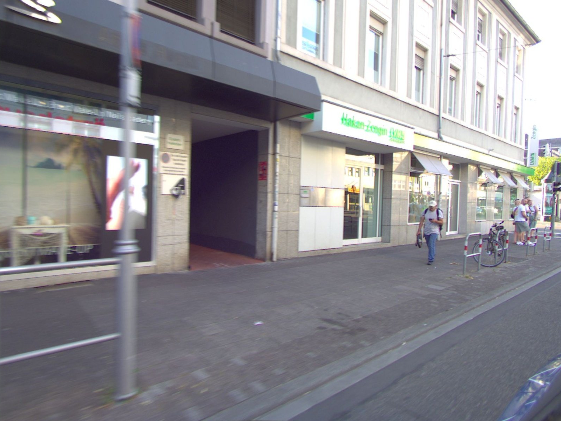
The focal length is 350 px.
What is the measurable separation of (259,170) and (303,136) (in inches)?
58.7

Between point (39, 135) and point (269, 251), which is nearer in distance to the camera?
point (39, 135)

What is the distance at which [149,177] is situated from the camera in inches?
240

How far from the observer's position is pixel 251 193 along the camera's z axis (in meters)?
8.49

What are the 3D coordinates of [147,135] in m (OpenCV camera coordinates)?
(-2.36, -1.27, 6.00)

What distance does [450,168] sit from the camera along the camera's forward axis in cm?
1341

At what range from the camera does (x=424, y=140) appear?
1217 cm

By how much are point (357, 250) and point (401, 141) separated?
339cm

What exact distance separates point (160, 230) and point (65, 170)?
1.84m

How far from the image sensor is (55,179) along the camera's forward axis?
5.24m

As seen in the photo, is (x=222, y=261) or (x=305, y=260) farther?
(x=305, y=260)

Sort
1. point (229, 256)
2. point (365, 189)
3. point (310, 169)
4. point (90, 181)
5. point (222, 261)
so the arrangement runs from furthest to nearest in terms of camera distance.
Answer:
point (365, 189), point (310, 169), point (229, 256), point (222, 261), point (90, 181)

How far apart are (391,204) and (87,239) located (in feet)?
30.1

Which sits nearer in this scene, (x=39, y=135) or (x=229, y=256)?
(x=39, y=135)

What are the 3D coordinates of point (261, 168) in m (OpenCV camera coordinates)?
(-0.46, -0.96, 8.19)

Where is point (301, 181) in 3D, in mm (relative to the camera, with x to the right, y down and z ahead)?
(504, -688, 8745)

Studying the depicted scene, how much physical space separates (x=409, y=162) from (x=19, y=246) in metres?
11.3

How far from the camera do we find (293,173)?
859 cm

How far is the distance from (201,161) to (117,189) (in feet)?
15.0

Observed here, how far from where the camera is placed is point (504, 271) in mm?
8147

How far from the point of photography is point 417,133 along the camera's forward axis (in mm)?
11821

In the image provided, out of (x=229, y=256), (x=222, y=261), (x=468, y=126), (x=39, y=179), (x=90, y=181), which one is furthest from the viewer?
(x=468, y=126)

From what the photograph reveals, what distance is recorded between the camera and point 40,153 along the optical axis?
5369mm
